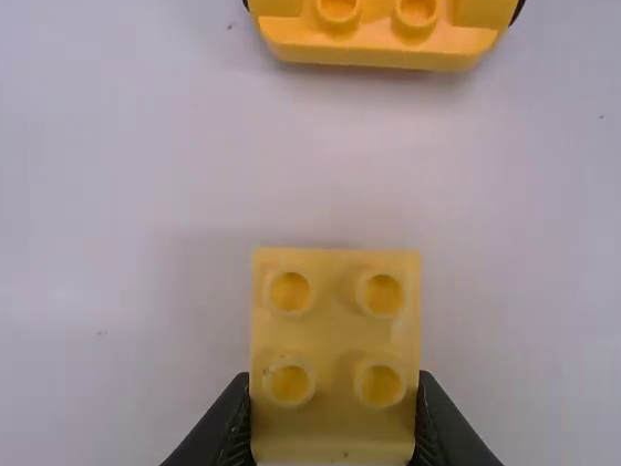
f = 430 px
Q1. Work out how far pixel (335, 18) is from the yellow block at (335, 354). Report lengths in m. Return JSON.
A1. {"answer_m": 0.070}

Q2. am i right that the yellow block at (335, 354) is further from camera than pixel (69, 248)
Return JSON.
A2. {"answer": false}

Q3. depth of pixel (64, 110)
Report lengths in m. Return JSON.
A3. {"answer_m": 0.119}

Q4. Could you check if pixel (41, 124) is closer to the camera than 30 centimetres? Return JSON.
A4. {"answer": true}

